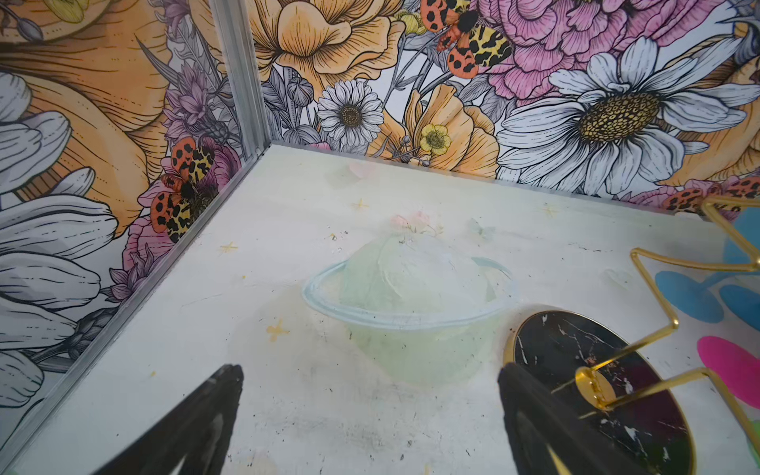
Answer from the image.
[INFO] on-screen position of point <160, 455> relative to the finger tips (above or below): Below.
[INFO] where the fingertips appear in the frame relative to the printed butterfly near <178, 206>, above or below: Below.
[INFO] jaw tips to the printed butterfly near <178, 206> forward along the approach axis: 31 cm.
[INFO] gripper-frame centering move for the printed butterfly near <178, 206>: 28 cm left and 6 cm down.
